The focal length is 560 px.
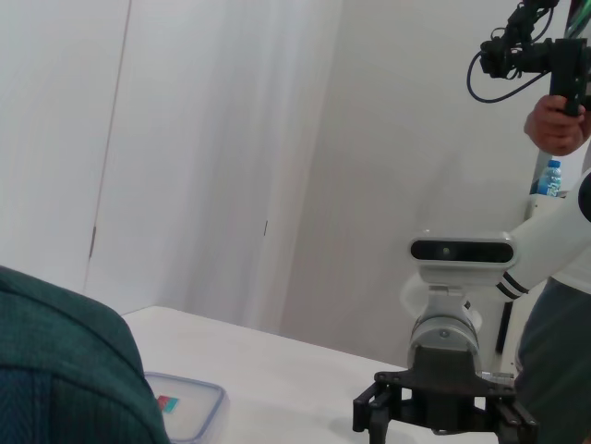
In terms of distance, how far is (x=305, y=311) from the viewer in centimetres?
194.6

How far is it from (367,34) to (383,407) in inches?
63.88

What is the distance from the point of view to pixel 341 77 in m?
1.890

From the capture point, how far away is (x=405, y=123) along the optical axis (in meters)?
1.869

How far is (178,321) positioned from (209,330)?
58 mm

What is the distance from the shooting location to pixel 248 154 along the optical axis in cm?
128.4

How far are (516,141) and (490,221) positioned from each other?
0.890 ft

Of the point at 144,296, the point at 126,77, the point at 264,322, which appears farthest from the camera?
the point at 264,322

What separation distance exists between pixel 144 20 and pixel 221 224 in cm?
51.1

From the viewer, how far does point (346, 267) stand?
6.290 ft

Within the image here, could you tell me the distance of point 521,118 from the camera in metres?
1.845

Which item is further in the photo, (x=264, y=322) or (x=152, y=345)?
(x=264, y=322)

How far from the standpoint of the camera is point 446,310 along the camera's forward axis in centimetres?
53.8

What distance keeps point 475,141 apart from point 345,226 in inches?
19.77

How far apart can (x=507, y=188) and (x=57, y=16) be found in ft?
5.130

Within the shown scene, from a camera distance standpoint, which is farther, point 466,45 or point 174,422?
point 466,45

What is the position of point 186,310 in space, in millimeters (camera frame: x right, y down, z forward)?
(-206, 171, 1122)

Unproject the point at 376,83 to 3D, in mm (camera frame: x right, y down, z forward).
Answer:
(287, -467, 1874)

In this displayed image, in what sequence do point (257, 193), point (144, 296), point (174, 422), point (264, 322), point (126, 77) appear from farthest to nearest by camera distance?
point (264, 322) > point (257, 193) > point (144, 296) > point (126, 77) > point (174, 422)

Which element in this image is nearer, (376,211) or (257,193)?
(257,193)

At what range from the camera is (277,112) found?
1.424 meters

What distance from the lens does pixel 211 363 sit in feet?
2.506

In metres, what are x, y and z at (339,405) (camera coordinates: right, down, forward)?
(0.061, 0.224, 0.700)
